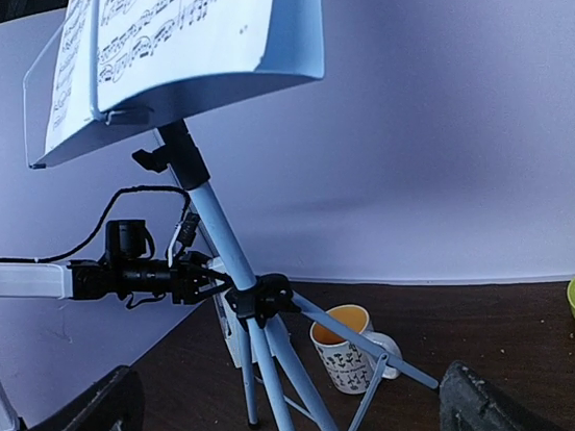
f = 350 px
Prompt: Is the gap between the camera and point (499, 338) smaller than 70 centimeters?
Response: Yes

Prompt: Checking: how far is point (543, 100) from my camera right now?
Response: 41.5 centimeters

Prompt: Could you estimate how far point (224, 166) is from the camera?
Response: 88.8 centimeters

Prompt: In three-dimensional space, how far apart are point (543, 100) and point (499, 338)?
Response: 37.0 centimeters

